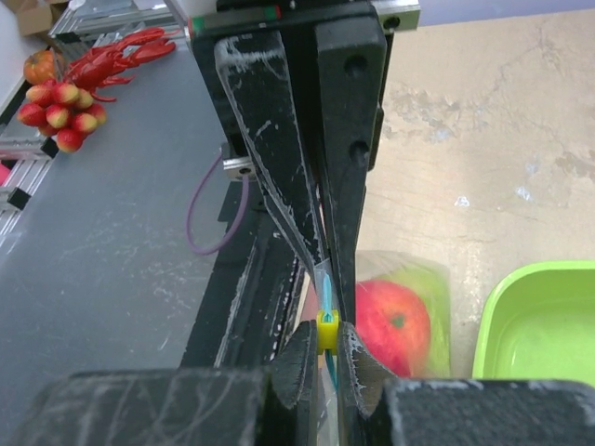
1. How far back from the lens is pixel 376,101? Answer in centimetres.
13.9 centimeters.
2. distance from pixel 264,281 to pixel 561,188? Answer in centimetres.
36.7 centimeters.
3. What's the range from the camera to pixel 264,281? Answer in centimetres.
50.2 centimeters.
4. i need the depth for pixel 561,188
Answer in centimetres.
43.7 centimeters.
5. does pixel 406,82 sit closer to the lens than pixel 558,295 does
No.
